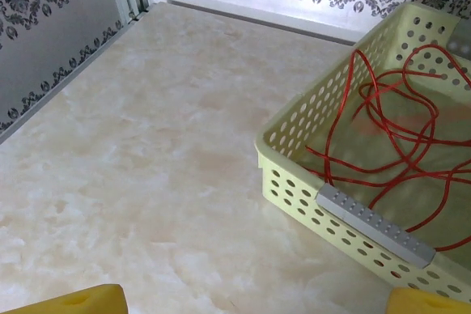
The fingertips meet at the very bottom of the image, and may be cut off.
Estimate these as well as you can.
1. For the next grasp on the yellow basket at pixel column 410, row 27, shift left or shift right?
right
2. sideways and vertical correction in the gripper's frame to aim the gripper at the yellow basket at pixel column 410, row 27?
right by 18.3 cm, then up by 7.7 cm
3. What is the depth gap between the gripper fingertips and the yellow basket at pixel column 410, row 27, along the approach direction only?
roughly 35.1 cm
